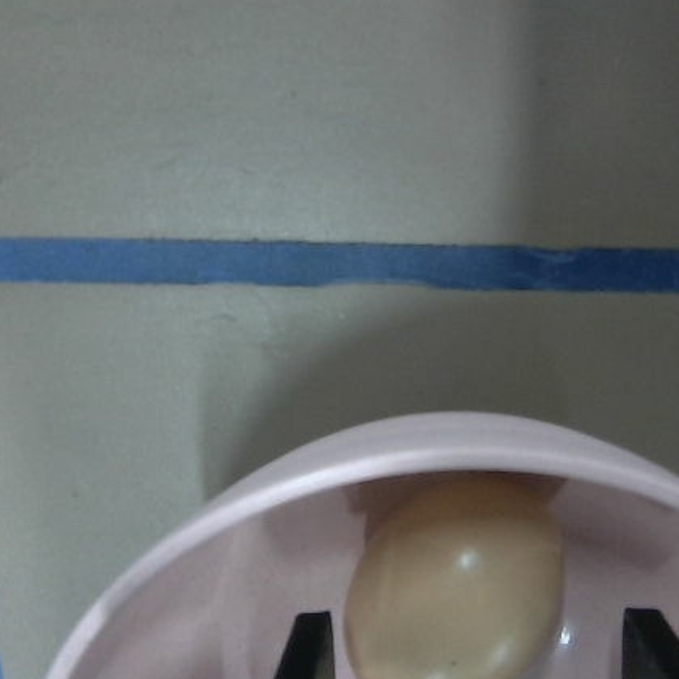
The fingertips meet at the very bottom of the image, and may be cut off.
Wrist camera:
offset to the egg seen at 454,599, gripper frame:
left by 0.005 metres, up by 0.015 metres, back by 0.008 metres
